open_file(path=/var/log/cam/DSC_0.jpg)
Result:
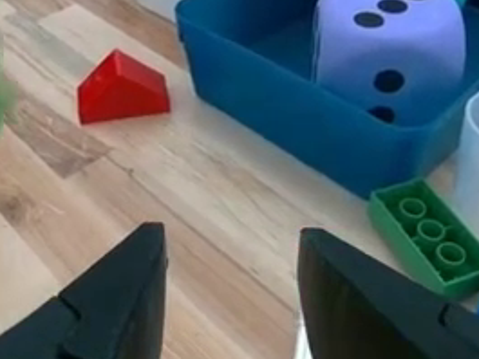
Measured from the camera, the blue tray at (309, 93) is 33 cm away.
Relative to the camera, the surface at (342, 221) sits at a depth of 35 cm.
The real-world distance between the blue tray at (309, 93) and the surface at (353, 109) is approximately 3 cm.
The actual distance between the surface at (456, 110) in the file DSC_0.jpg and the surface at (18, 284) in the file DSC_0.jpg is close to 25 cm.
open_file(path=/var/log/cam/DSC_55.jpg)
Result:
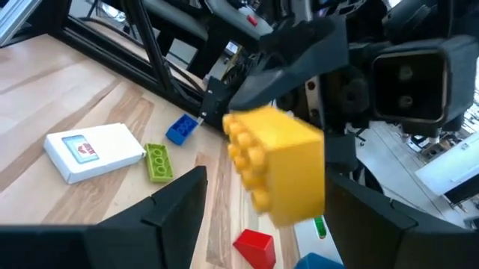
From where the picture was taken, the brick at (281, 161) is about 8 cm away.
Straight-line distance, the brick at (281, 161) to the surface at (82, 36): 51 cm.
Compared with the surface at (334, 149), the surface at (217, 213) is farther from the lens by 21 cm.
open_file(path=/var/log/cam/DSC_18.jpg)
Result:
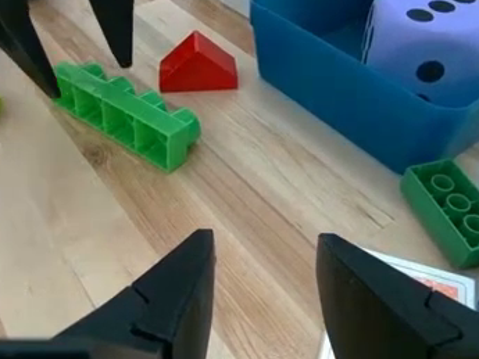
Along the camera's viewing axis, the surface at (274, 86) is 38 cm out.
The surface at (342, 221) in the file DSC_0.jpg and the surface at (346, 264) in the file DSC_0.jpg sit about 26 cm from each other.
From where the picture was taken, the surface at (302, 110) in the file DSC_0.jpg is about 34 cm away.
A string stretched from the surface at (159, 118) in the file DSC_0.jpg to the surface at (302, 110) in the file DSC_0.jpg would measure 11 cm.
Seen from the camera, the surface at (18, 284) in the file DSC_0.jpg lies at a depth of 31 cm.
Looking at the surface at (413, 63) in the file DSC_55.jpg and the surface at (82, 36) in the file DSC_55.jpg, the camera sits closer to the surface at (413, 63) in the file DSC_55.jpg.
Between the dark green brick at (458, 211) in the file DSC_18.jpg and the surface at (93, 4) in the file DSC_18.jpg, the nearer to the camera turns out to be the dark green brick at (458, 211) in the file DSC_18.jpg.
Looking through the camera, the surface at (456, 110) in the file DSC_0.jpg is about 32 cm away.
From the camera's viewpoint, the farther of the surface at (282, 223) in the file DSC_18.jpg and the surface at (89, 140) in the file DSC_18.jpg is the surface at (89, 140) in the file DSC_18.jpg.
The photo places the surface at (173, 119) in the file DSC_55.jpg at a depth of 47 cm.
